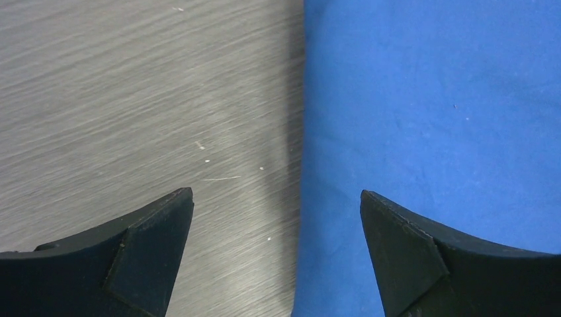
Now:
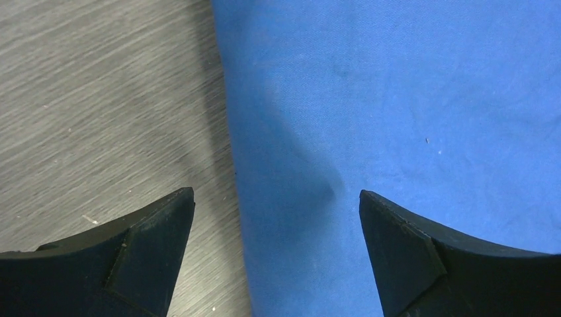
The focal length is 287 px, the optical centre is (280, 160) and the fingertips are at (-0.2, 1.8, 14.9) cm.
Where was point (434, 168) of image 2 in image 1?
[462, 130]
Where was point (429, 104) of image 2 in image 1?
[455, 76]
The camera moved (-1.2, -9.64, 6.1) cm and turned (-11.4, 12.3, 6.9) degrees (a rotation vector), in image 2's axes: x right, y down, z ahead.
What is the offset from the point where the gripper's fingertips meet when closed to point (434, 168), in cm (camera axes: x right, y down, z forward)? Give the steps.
In image 1: (462, 130)
Lens distortion: small
Corrected for the turn = (462, 130) rotated by (11.4, -12.3, -6.9) degrees = (383, 59)
Shift in y = 59 − 168 = -109 px
Pixels from centre = 59 − 160 = -101 px
Depth = (focal length × move down − pixels from centre × move ahead) / shift = (287 × (-9.64) − (-101) × 6.1) / (-109) = (-2766.68 − (-616.1)) / (-109) = -2150.58 / (-109) = 19.7 cm
Right of the camera = (x − centre x) × depth / focal length = (434 − 280) × 19.7 / 287 = 10.6 cm
Down from the camera = (y − centre y) × depth / focal length = (168 − 160) × 19.7 / 287 = 0.5 cm
From the fingertips = (right, down, depth) − fingertips = (10.6, 0.5, 19.7) − (-0.2, 1.8, 14.9) = (10.8, -1.3, 4.8) cm
Is that point where the fingertips would close? no
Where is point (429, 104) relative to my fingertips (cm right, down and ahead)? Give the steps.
In image 1: (455, 76)
Lens distortion: small
Corrected for the turn = (455, 76) rotated by (11.4, -12.3, -6.9) degrees = (376, 4)
Shift in y = 4 − 104 = -100 px
Pixels from centre = 4 − 160 = -156 px
Depth = (focal length × move down − pixels from centre × move ahead) / shift = (287 × (-9.64) − (-156) × 6.1) / (-100) = (-2766.68 − (-951.6)) / (-100) = -1815.08 / (-100) = 18.2 cm
Right of the camera = (x − centre x) × depth / focal length = (429 − 280) × 18.2 / 287 = 9.4 cm
Down from the camera = (y − centre y) × depth / focal length = (104 − 160) × 18.2 / 287 = -3.6 cm
From the fingertips = (right, down, depth) − fingertips = (9.4, -3.6, 18.2) − (-0.2, 1.8, 14.9) = (9.6, -5.4, 3.3) cm
Is that point where the fingertips would close? no
